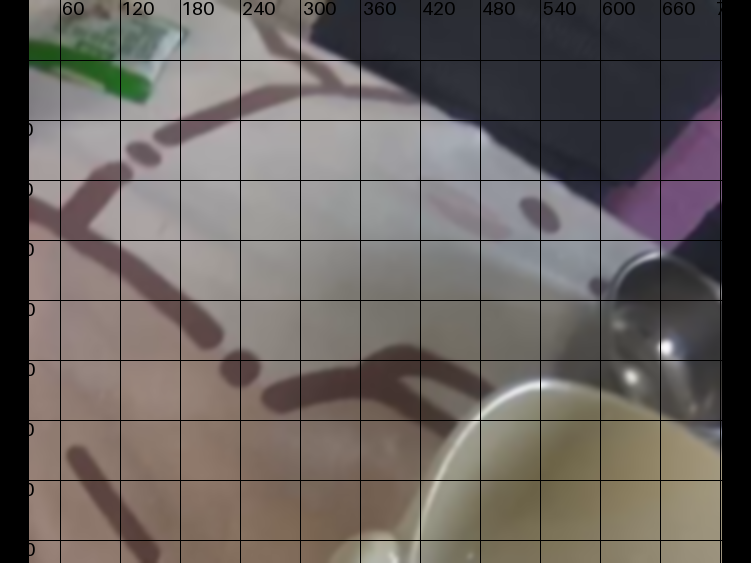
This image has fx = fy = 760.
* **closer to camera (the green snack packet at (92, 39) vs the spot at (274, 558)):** spot at (274, 558)
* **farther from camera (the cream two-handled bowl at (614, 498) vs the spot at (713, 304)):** spot at (713, 304)
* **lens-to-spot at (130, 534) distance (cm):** 18
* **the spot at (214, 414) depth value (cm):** 22
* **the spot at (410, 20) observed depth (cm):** 70
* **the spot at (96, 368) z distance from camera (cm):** 21
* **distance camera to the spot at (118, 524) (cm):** 18
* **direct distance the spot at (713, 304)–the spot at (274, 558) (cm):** 24
